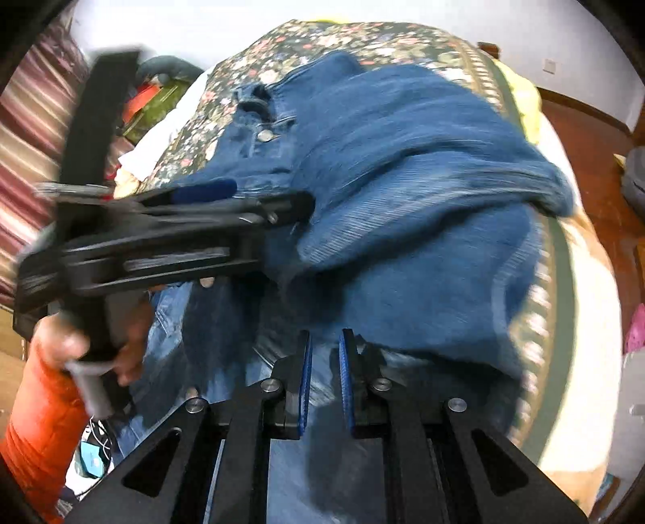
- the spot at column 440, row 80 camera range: 115mm
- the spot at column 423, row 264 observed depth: 118mm
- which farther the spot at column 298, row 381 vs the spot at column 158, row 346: the spot at column 158, row 346
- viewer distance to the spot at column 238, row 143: 292mm
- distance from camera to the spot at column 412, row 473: 39mm
